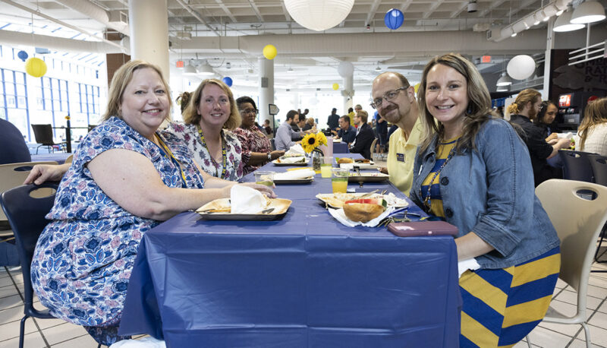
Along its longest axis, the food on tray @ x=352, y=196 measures 0.29 m.
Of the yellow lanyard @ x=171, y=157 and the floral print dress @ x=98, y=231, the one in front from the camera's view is the floral print dress.
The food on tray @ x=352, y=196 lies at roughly 1.48 m from the camera.
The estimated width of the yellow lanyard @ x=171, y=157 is 0.02 m.
